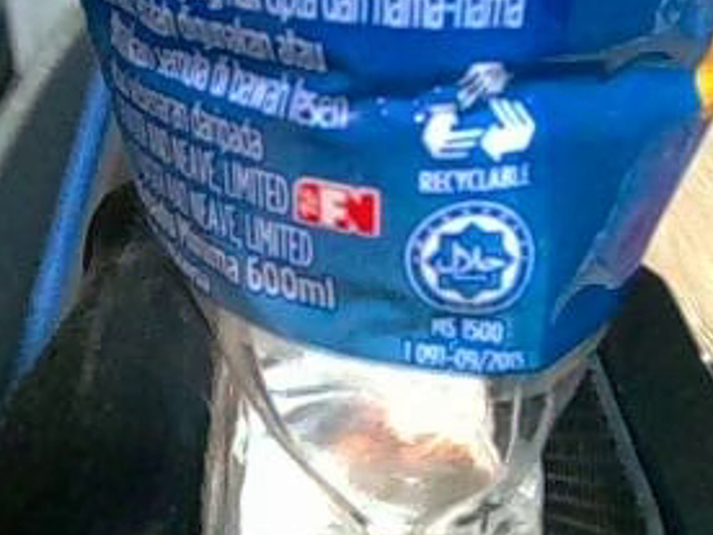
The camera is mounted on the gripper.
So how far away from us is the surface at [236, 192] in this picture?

0.063 metres

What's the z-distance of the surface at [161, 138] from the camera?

0.065 metres

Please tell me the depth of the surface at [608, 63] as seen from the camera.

0.057 metres

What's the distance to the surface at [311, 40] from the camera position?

0.056 metres

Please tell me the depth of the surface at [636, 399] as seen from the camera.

0.072 metres

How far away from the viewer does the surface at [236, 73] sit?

0.059 metres

